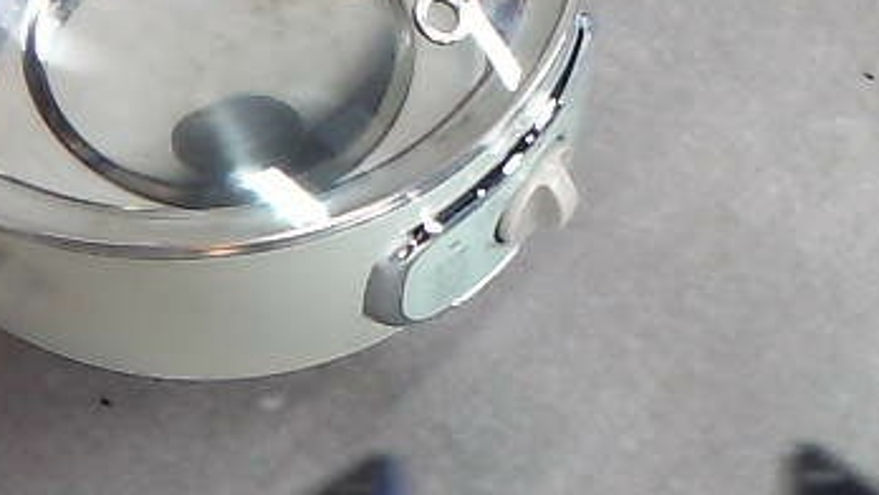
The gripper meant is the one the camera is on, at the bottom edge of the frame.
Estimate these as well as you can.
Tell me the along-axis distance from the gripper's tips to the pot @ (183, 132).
30.4 centimetres
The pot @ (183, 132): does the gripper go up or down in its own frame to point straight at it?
down
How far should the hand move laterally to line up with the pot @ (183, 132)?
left 15.3 centimetres
